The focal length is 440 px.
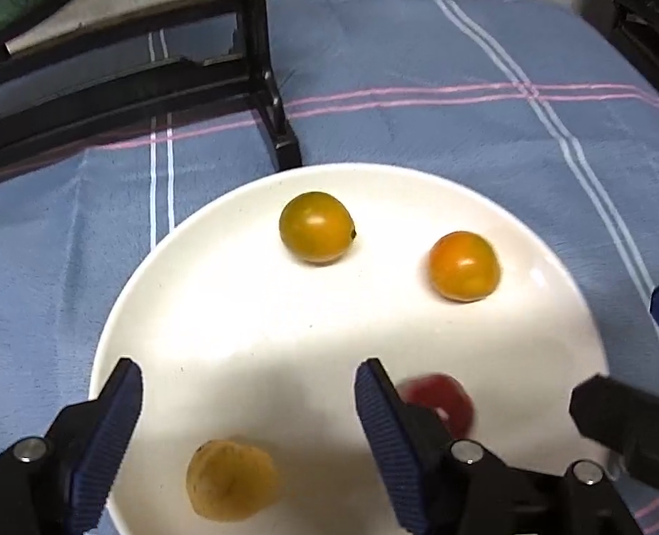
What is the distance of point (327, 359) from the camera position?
8.67 inches

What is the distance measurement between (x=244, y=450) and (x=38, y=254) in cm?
19.5

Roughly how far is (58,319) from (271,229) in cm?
13.8

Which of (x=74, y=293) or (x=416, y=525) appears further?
(x=74, y=293)

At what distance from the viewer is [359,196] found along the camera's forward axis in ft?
0.835

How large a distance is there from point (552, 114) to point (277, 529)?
35.3 cm

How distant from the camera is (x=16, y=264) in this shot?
0.238 meters

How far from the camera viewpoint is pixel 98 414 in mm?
82

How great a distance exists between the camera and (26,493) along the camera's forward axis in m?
0.054

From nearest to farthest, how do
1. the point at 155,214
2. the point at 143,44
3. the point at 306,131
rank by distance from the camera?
the point at 155,214, the point at 306,131, the point at 143,44

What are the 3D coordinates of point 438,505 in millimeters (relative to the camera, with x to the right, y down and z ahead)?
(22, 44, 72)

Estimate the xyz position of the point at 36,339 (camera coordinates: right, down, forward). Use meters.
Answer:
(-0.169, 0.045, 0.213)

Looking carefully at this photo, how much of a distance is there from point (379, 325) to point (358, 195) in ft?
0.251

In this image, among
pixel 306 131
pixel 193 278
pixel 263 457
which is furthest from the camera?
pixel 306 131

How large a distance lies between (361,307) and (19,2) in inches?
10.90

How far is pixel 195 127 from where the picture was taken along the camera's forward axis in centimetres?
31.7

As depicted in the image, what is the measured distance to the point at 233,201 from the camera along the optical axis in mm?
239

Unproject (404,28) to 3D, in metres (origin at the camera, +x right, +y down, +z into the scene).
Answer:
(0.082, -0.227, 0.375)

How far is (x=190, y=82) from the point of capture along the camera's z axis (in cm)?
28.1

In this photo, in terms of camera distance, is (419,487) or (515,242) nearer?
(419,487)

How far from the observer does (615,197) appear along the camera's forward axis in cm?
28.0

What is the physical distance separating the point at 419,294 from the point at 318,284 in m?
0.057

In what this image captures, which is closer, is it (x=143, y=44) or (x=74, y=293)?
(x=74, y=293)
